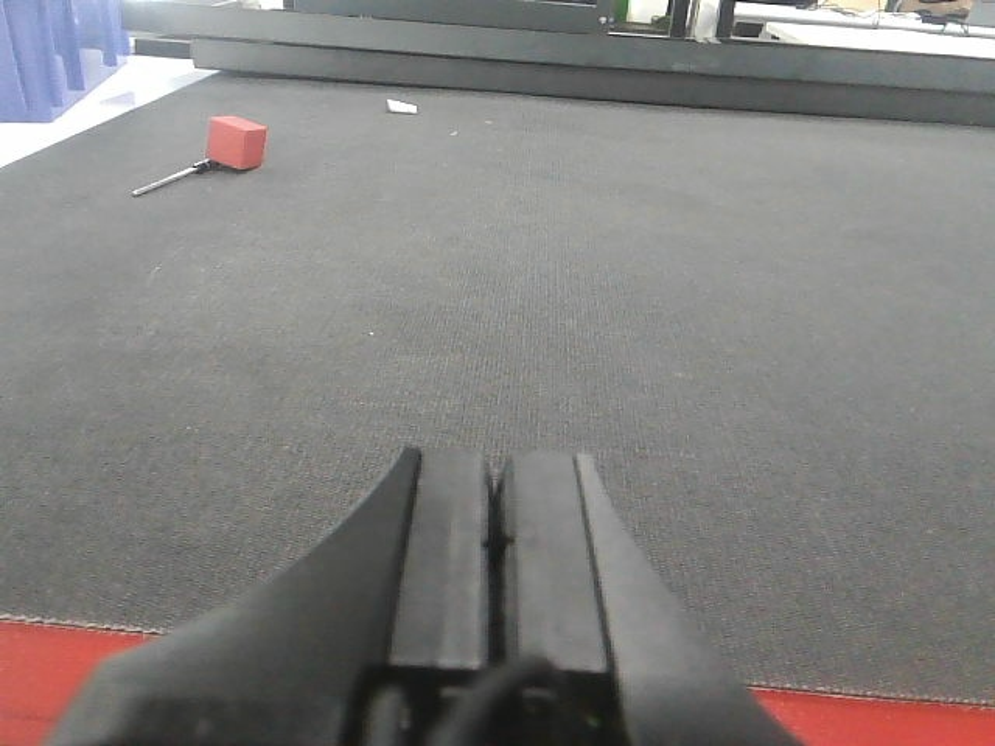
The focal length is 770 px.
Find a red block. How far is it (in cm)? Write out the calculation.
Position in the image: (237, 140)
Edges: (209, 140), (263, 145)
Size in pixels = sqrt((263 - 209)^2 + (145 - 140)^2) = 54 px
Physical size: about 4.5 cm
Distance from the camera = focal length * physical size / size in pixels = 770 * 4.5 / 54 = 64.2 cm
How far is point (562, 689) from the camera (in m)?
0.071
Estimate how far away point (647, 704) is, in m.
0.065
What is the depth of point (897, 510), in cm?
30.6
